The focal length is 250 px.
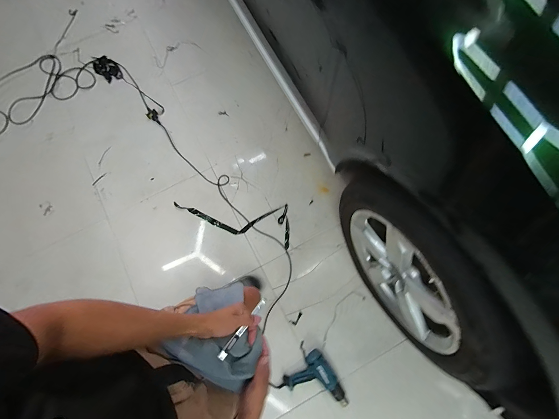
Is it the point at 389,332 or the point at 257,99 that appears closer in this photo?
the point at 389,332

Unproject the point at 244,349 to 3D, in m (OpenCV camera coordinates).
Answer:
(-0.066, 0.267, 0.467)

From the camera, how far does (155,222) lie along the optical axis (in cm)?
127.9

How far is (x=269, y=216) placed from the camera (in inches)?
50.51

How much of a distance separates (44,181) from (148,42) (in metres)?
1.060

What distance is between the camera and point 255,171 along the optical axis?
52.77 inches

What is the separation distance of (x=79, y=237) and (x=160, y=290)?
52.3 cm

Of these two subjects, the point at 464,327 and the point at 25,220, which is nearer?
the point at 464,327

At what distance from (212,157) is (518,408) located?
1506 millimetres

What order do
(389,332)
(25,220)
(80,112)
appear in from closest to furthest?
(389,332) → (25,220) → (80,112)

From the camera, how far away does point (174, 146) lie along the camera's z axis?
1.396 meters

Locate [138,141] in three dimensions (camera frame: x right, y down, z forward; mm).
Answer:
(-798, -383, 1393)

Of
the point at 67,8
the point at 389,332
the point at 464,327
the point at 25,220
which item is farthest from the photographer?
the point at 67,8

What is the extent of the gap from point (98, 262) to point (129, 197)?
0.361 meters

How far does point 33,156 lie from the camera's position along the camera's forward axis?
1.351 m

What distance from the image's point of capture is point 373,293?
3.751 ft

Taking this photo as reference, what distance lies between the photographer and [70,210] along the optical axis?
129.5 centimetres

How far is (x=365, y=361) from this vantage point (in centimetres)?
111.5

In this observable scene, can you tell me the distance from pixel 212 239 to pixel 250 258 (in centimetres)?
22.1

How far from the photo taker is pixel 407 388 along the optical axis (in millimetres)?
1066

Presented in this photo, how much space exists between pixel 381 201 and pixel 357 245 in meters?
0.391

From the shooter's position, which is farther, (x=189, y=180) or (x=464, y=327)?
(x=189, y=180)

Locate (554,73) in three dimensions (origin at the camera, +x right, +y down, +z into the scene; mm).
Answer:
(539, -267, 483)
